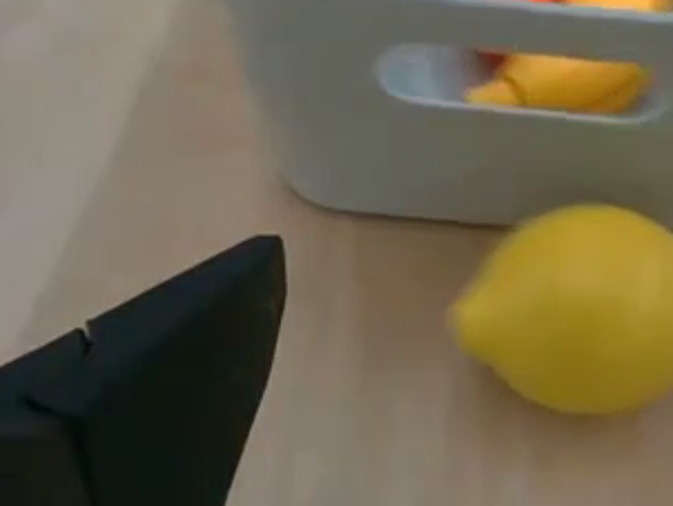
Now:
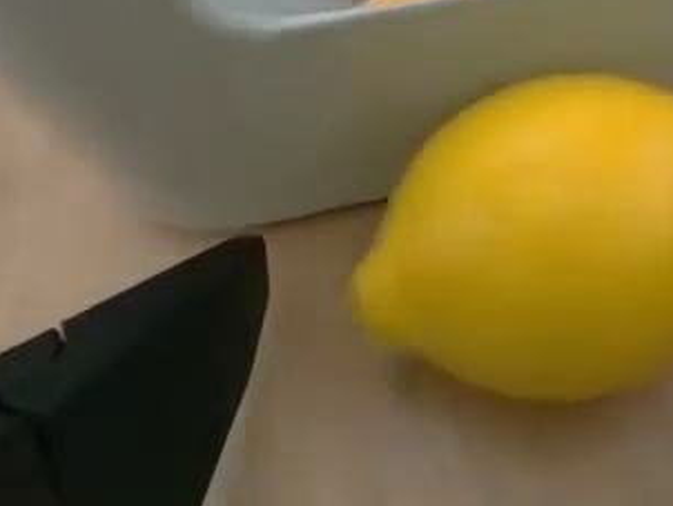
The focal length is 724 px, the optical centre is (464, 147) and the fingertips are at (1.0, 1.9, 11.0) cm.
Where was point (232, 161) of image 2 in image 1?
[362, 170]
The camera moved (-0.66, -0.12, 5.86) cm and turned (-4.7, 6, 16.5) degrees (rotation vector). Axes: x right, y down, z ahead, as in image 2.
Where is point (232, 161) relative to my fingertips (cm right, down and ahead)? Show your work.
Same point in image 1: (362, 170)
Lens distortion: small
Corrected for the turn = (362, 170) rotated by (4.7, -6, -16.5) degrees = (287, 151)
Shift in x = 287 - 232 = 55 px
Pixels from centre = 287 - 464 = -177 px
Depth = (focal length * move right - pixels from centre * move ahead) / shift = (724 * (-0.66) - (-177) * 5.86) / 55 = (-477.84 - (-1037.22)) / 55 = 559.38 / 55 = 10.2 cm
Right of the camera = (x - centre x) * depth / focal length = (232 - 464) * 10.2 / 724 = -3.3 cm
Down from the camera = (y - centre y) * depth / focal length = (161 - 147) * 10.2 / 724 = 0.2 cm
From the fingertips = (right, down, depth) - fingertips = (-3.3, 0.2, 10.2) - (1.0, 1.9, 11.0) = (-4.3, -1.7, -0.8) cm
Between the fingers? no
